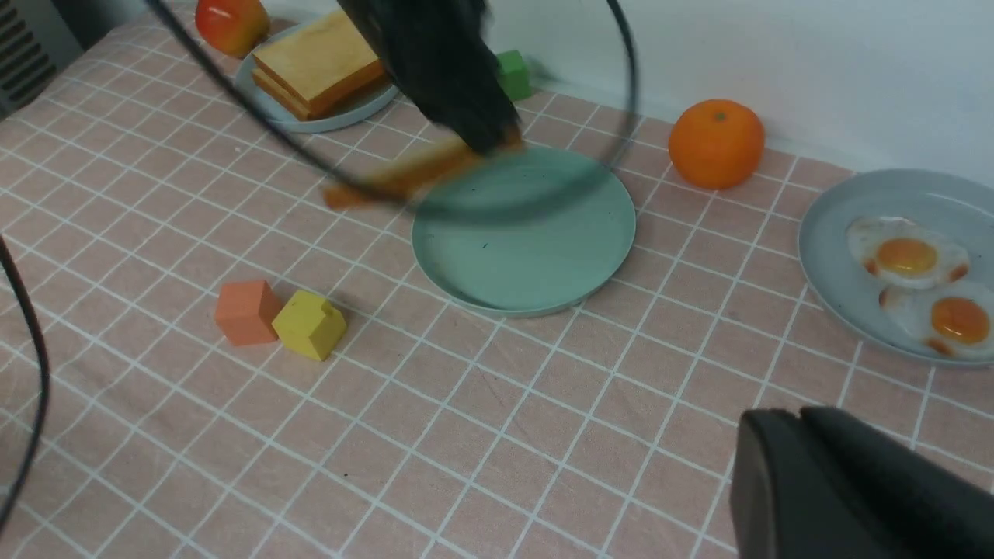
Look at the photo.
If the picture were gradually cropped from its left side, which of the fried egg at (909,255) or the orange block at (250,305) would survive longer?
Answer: the fried egg
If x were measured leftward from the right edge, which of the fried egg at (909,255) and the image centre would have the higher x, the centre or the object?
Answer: the centre
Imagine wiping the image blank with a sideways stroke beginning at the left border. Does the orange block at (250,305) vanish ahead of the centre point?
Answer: yes
